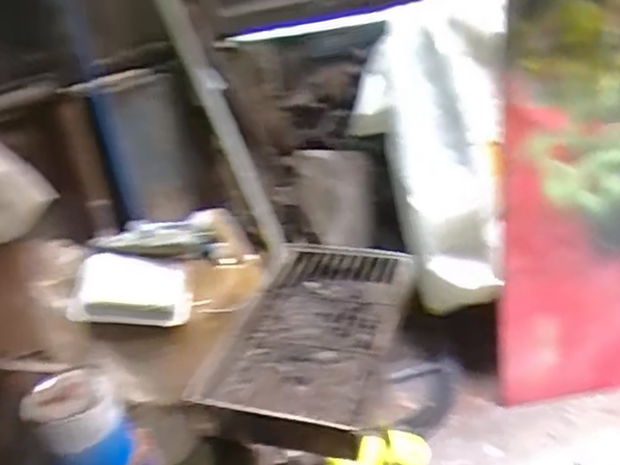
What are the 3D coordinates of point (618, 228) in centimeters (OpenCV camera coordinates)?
(89.2, -1.1, 182.5)

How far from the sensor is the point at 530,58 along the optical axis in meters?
1.49

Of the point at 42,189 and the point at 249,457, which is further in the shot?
the point at 249,457

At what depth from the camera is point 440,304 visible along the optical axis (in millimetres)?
2175

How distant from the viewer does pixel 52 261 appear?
5.296 ft

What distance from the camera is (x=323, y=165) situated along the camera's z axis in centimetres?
222.4

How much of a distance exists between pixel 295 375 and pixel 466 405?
99.1 centimetres

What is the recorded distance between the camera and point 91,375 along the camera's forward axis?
1341 mm

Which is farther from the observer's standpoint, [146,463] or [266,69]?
[266,69]

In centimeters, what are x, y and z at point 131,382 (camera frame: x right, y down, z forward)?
(-44.6, 37.2, 157.0)

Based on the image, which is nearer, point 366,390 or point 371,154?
point 366,390

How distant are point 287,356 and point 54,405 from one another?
1.608 ft

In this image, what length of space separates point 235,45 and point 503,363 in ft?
4.24

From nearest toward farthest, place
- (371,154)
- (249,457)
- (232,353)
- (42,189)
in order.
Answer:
(42,189), (232,353), (249,457), (371,154)

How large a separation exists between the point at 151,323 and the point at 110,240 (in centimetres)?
25.2

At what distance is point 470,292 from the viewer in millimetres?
2049

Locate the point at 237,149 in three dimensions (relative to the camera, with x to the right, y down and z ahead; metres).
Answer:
(-0.212, -0.242, 1.839)

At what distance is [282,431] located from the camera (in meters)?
1.08

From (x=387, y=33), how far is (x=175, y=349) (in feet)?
3.52

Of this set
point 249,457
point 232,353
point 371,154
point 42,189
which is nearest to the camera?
point 42,189

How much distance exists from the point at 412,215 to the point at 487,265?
0.935 ft

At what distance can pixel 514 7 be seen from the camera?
4.696ft

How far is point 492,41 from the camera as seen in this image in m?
1.70
